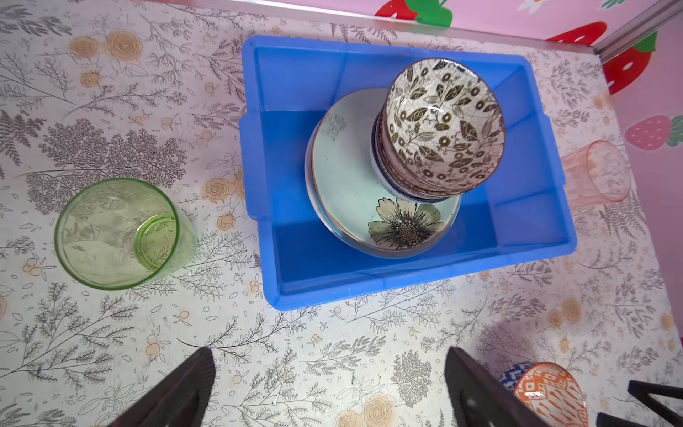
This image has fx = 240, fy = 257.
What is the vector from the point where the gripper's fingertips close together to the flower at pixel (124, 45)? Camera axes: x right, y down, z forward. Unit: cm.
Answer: (-25.7, -26.1, 20.5)
